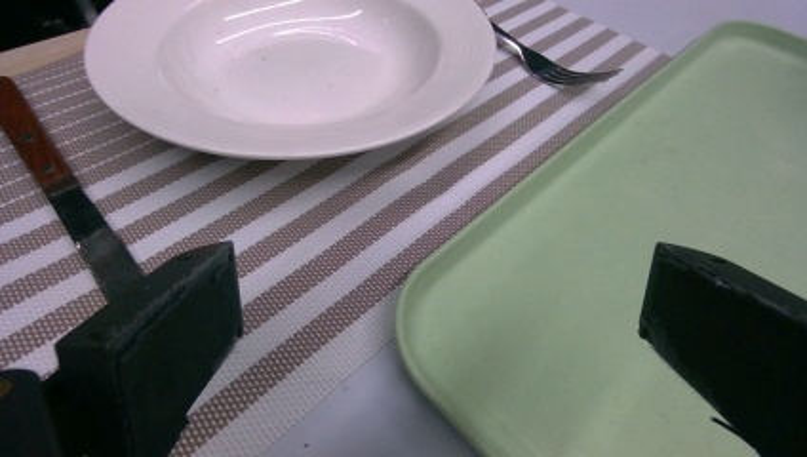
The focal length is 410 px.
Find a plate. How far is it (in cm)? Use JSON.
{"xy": [248, 79], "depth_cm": 23.7}
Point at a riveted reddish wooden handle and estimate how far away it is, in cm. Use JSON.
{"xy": [35, 147], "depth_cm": 19.3}
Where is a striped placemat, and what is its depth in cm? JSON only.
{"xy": [334, 223], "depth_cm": 18.8}
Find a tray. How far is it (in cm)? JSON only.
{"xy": [533, 366], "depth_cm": 15.2}
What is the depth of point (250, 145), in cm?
16.6
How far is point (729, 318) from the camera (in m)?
0.07
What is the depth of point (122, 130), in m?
0.22
